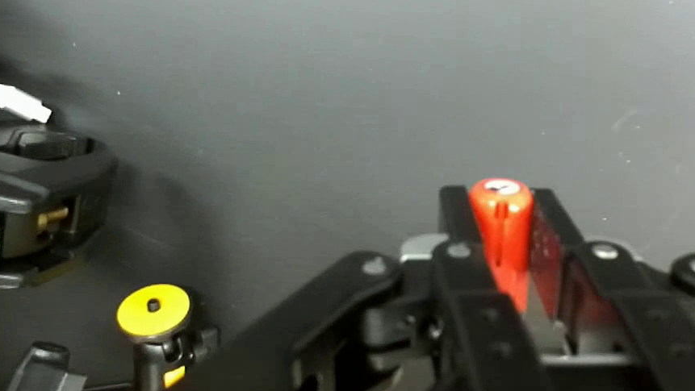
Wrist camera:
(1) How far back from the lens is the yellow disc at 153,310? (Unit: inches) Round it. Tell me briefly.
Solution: Somewhere near 12 in.
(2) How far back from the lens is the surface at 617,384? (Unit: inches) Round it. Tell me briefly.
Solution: Somewhere near 4 in.
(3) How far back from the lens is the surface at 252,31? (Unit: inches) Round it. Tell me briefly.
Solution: Somewhere near 12 in.
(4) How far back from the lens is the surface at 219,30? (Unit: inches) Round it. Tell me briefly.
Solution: Somewhere near 12 in.
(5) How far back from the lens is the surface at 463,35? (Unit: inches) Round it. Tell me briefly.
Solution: Somewhere near 11 in.
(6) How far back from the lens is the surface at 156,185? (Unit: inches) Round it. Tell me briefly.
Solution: Somewhere near 13 in.
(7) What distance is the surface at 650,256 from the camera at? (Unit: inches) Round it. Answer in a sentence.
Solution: It's roughly 12 in from the lens.
